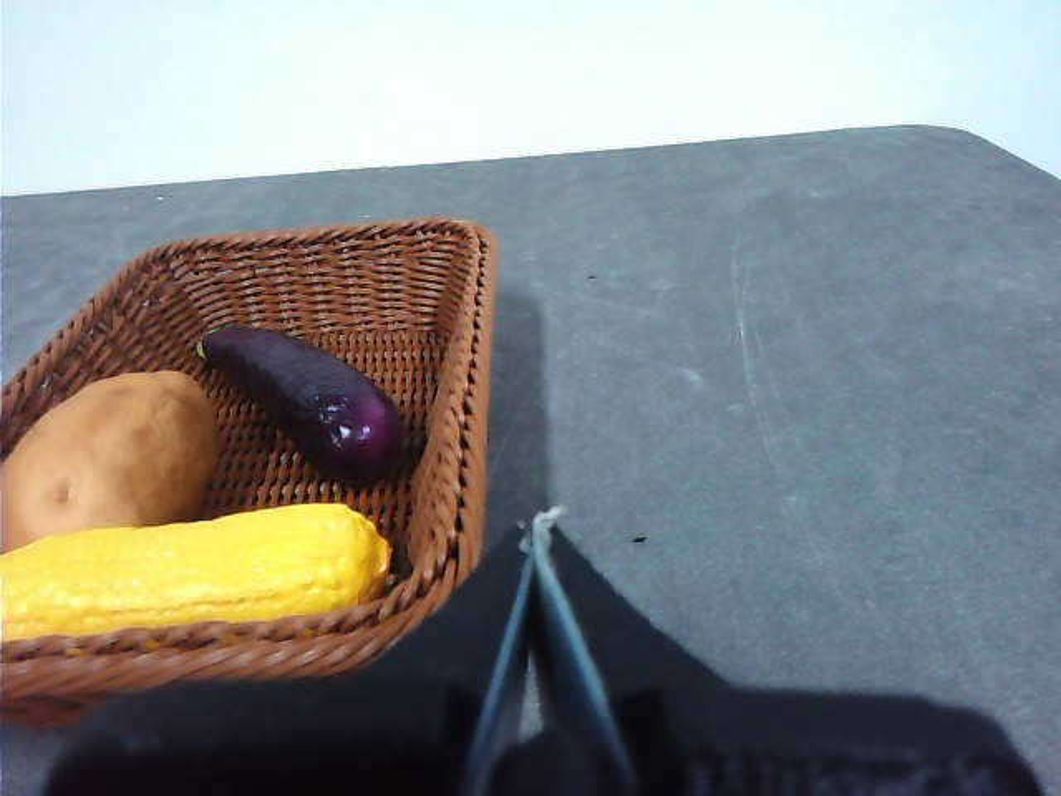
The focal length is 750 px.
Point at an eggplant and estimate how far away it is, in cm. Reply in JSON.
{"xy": [307, 398], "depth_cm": 30.2}
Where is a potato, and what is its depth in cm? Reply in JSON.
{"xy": [108, 458], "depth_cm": 25.0}
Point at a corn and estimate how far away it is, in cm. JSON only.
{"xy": [183, 571], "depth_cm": 21.7}
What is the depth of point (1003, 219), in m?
0.52
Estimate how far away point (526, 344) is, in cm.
42.3
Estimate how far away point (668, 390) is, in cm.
37.5
